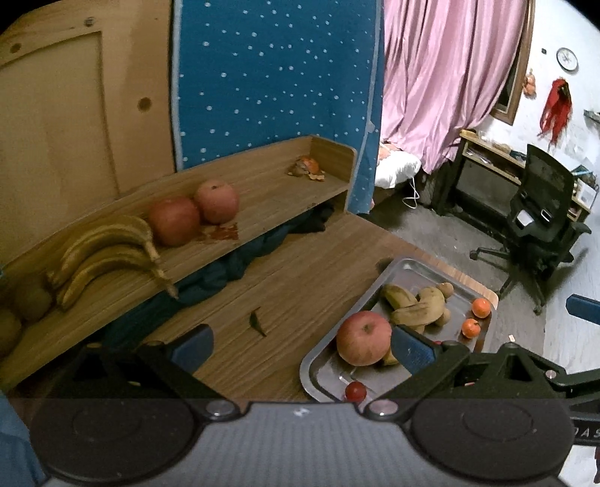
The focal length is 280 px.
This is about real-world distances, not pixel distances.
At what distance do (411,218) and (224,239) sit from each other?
6.159ft

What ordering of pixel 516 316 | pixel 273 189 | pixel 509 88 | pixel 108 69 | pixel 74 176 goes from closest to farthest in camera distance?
pixel 108 69 → pixel 74 176 → pixel 273 189 → pixel 516 316 → pixel 509 88

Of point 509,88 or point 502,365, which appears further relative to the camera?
point 509,88

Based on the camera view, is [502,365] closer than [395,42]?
Yes

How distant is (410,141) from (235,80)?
206.0 cm

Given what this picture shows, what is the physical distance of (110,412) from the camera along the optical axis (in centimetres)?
4.7

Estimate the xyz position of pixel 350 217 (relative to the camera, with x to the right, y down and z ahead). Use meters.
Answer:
(0.098, -0.085, 0.558)

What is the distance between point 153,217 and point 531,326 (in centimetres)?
193.3

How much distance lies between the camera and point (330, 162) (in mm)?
532

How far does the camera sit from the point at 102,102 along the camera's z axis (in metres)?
0.224

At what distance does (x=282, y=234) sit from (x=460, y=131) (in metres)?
2.000

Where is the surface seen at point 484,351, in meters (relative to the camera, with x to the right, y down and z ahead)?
(0.255, 0.129, 0.314)

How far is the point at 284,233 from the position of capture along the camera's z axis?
461 millimetres

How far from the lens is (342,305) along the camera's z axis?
0.385 metres

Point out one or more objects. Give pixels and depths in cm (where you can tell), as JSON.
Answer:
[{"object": "black office chair", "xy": [540, 214]}, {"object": "pink curtain", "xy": [446, 75], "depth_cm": 161.8}]

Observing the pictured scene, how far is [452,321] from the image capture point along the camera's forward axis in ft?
1.218

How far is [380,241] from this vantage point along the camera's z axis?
0.506 m

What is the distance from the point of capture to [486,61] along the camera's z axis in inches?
53.94
